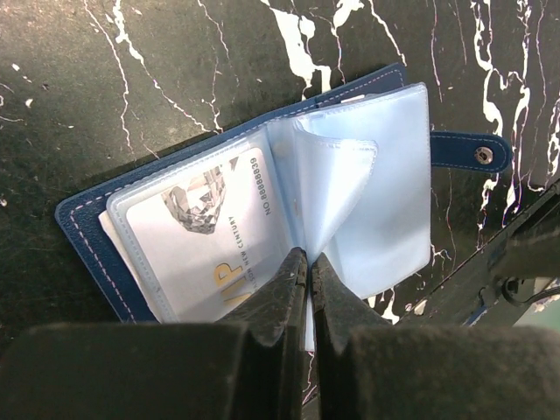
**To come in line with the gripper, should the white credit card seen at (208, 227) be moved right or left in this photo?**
right

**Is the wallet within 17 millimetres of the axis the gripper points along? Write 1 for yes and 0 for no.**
0

